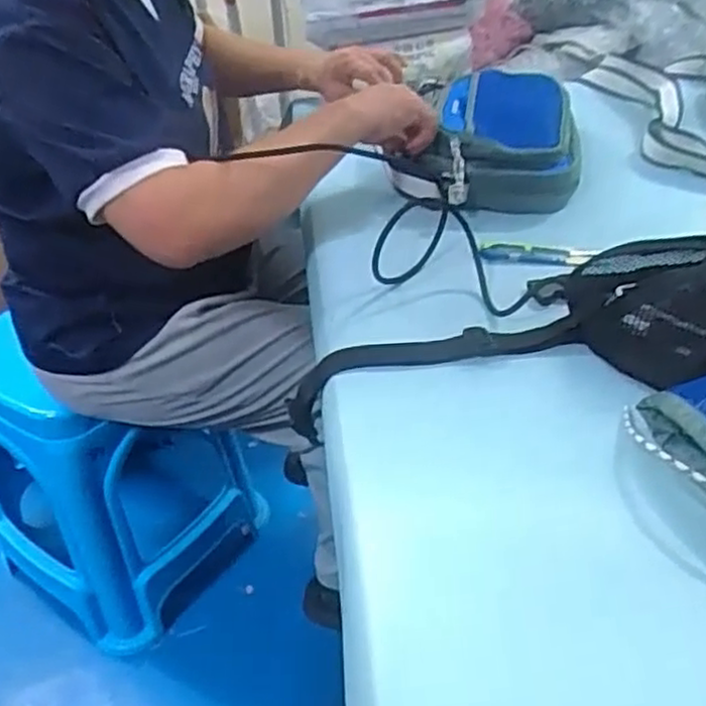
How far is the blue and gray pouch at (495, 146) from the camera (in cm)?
78.5
